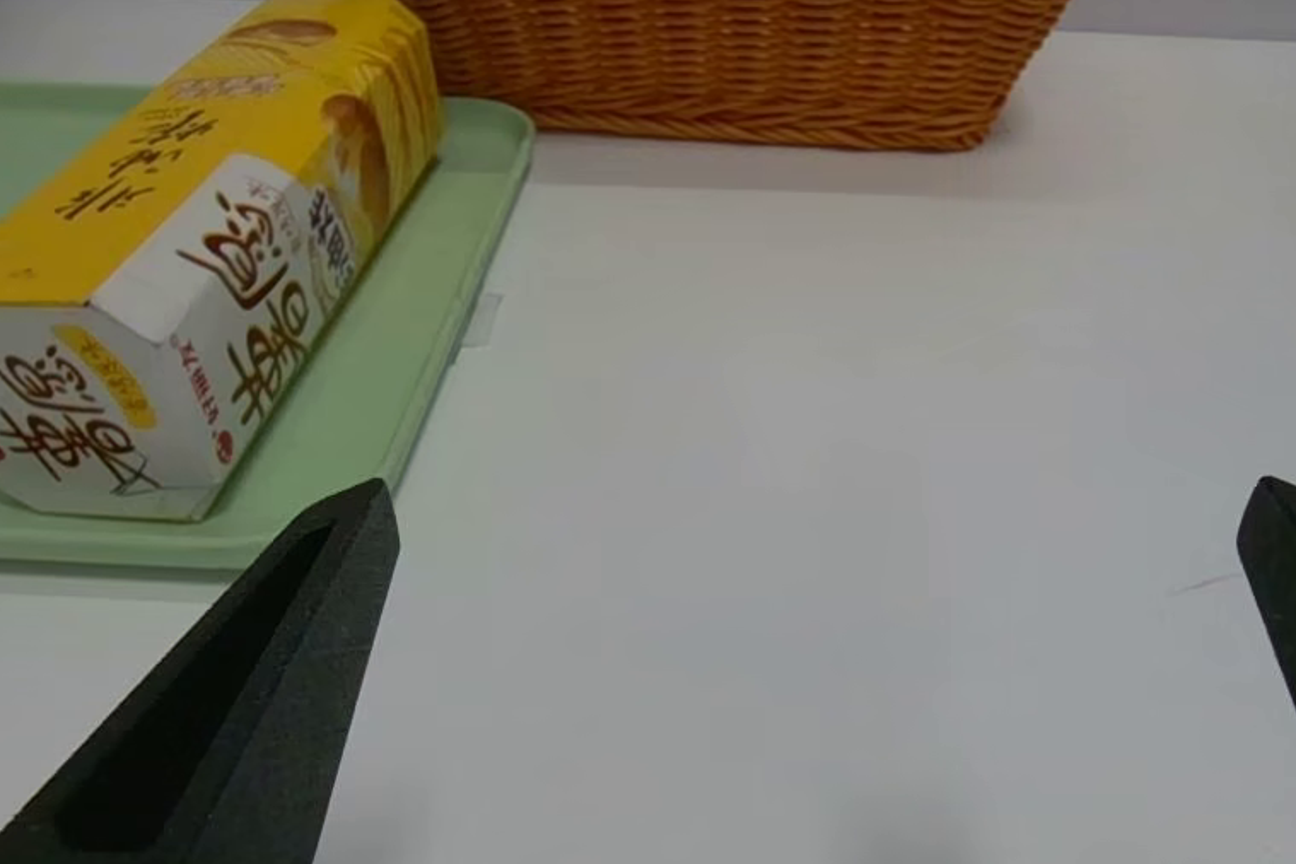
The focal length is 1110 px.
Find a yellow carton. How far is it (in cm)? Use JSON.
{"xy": [181, 248], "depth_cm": 25.2}
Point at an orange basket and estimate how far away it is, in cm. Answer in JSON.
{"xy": [726, 35], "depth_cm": 40.7}
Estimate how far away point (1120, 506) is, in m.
0.290
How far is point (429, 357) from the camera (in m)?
0.312
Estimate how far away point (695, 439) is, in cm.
30.4
